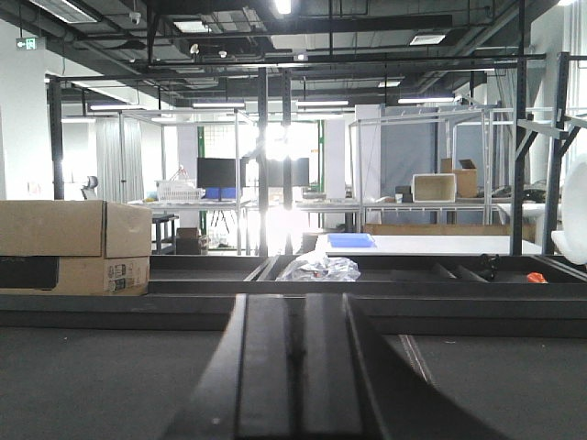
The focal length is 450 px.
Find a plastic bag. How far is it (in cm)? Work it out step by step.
Pixel: (313, 266)
Opposite edges: (287, 266), (357, 266)
Size in the image = 357 - 287 = 70 px
Actual size ≈ 26.6 cm
Distance from the camera = focal length · actual size / size in the image = 450 · 26.6 / 70 = 171.0 cm
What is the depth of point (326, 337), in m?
0.091
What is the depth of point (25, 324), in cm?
105.2
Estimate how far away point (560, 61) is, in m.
1.677
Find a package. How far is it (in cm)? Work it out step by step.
Pixel: (61, 247)
Opposite edges: (75, 202), (75, 293)
Size in the image = 293 - 202 = 91 px
Actual size ≈ 21.3 cm
Distance from the camera = focal length · actual size / size in the image = 450 · 21.3 / 91 = 105.3 cm
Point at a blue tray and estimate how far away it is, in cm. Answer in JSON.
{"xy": [351, 242], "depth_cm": 235.5}
